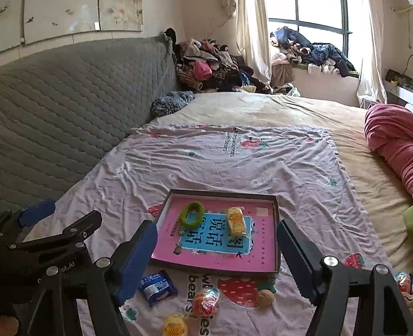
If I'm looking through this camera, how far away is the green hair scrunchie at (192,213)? The depth is 52.3 cm.
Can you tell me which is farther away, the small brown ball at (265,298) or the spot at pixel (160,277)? The spot at pixel (160,277), by depth.
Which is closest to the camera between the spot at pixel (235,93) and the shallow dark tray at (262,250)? I'd say the shallow dark tray at (262,250).
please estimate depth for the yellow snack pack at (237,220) 45.6 cm or so.
